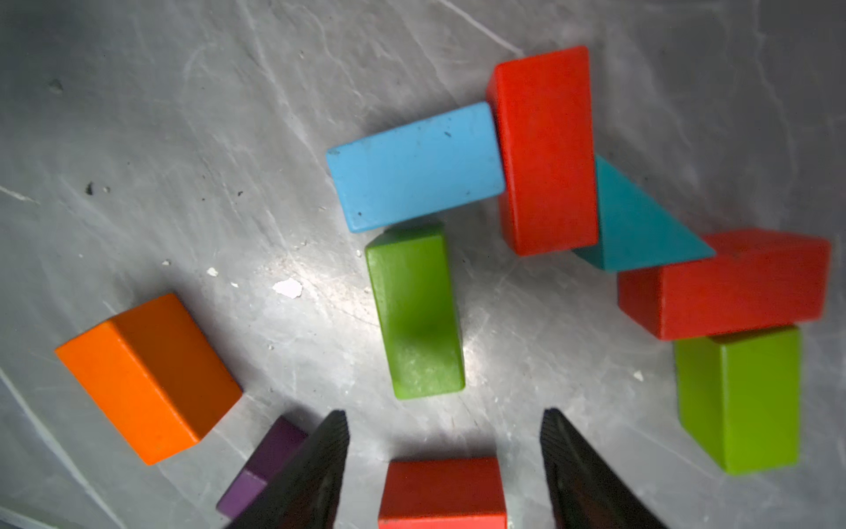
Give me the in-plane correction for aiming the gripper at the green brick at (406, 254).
Left 10 millimeters, up 41 millimeters.

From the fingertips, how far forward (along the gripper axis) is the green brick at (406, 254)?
35 millimeters.

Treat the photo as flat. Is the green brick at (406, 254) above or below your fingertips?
Above.

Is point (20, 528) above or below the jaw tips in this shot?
Below.

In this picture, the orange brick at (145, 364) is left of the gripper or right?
Left.

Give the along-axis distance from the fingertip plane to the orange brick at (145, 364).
28 millimeters.

